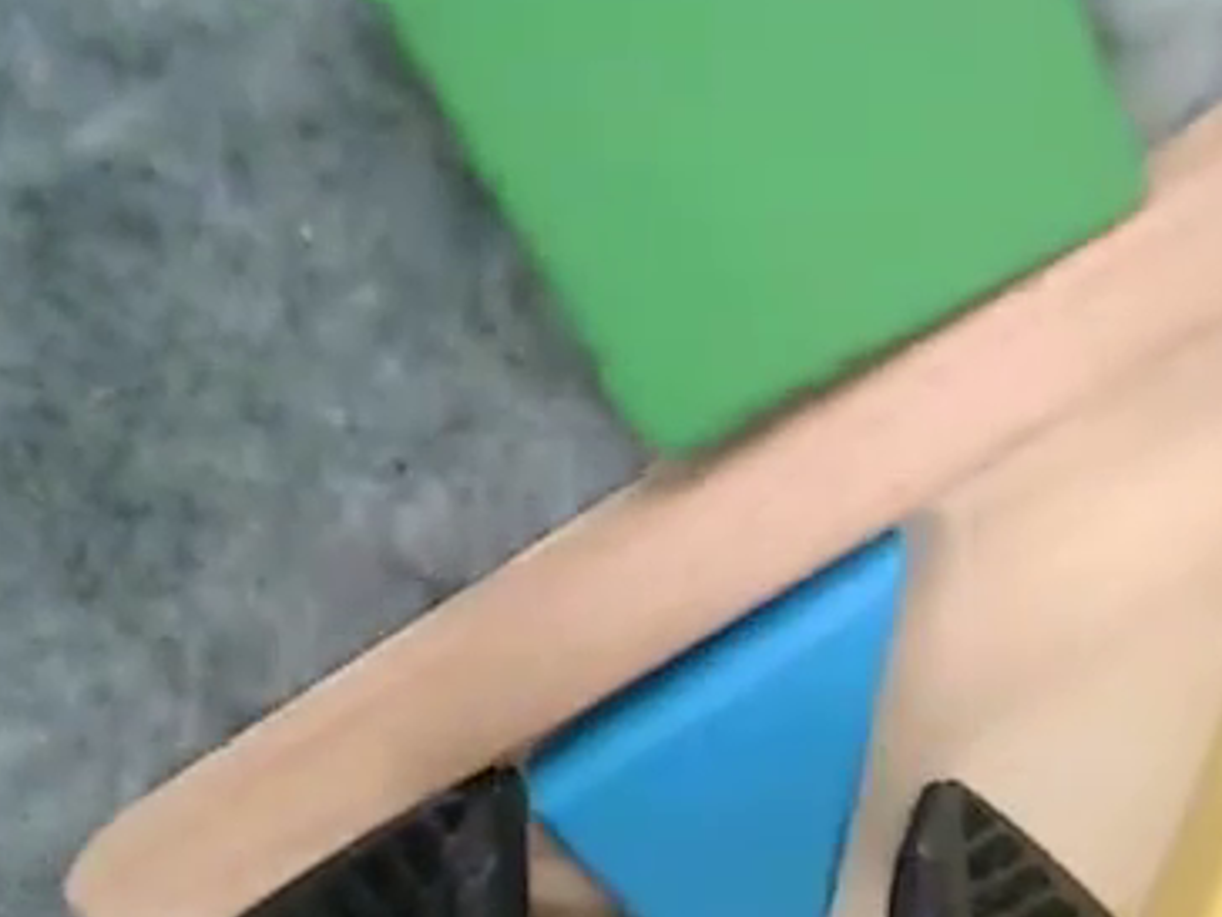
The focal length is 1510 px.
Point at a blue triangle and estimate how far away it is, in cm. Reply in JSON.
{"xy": [743, 801], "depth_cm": 11.6}
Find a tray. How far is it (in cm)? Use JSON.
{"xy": [404, 737], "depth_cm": 11.9}
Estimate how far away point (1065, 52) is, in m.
0.094
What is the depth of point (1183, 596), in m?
0.117
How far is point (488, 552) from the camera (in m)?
0.116
